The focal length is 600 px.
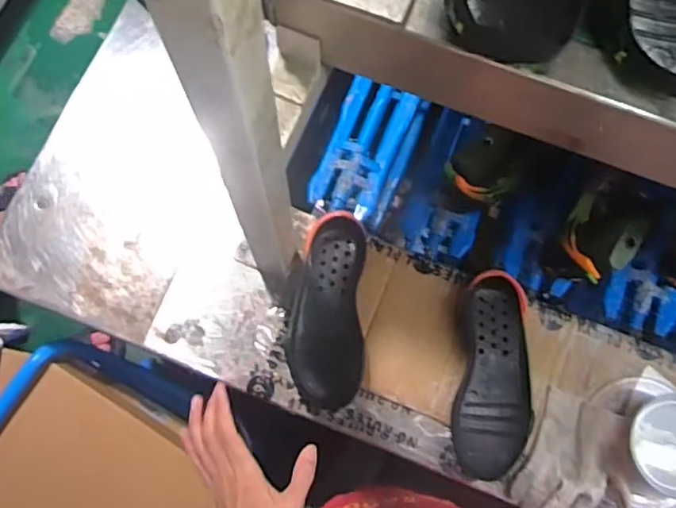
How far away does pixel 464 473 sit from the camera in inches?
27.57

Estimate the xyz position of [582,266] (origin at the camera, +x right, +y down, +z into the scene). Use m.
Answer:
(0.287, 0.014, 0.706)

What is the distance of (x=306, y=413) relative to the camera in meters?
0.720

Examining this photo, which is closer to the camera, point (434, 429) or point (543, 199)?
point (434, 429)

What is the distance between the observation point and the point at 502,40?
0.397m

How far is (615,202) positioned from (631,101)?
0.347m

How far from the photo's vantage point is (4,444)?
0.823 m

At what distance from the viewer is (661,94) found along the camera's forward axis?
0.398 m

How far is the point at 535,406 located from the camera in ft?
2.327

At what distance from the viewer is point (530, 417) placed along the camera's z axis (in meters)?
0.684

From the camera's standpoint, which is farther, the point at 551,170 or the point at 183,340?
the point at 551,170

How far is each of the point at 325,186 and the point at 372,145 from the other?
0.093 m

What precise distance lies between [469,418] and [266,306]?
27.7 centimetres

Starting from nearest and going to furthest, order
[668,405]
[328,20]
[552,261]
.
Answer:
[328,20] → [668,405] → [552,261]

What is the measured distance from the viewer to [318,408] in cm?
71.4

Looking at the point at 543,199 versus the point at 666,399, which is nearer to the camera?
the point at 666,399

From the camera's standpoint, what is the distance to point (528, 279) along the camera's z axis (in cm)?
78.8

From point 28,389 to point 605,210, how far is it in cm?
79.8

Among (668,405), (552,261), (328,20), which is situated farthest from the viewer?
(552,261)

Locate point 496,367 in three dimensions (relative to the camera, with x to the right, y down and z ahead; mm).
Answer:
(186, 133, 707)

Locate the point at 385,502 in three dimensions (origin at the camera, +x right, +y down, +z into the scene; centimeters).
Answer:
(5.7, 30.0, 72.9)

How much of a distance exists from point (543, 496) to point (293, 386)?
12.25 inches

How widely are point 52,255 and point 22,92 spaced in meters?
1.205
